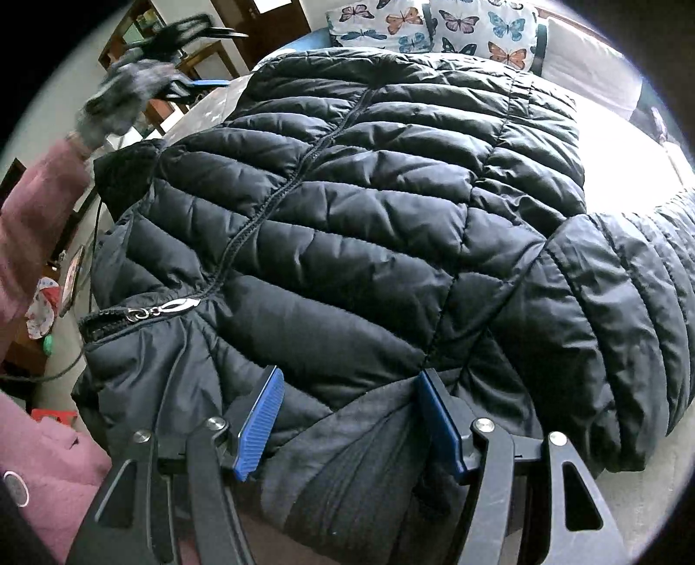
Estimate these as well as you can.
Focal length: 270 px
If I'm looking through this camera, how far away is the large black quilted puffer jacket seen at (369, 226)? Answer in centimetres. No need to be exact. 15
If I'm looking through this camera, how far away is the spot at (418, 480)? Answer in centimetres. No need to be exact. 9
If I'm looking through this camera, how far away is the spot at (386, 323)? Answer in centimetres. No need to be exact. 13
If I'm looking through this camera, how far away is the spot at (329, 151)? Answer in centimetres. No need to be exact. 20
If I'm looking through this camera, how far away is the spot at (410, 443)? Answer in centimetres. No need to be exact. 10
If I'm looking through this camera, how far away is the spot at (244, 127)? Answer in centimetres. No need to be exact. 22
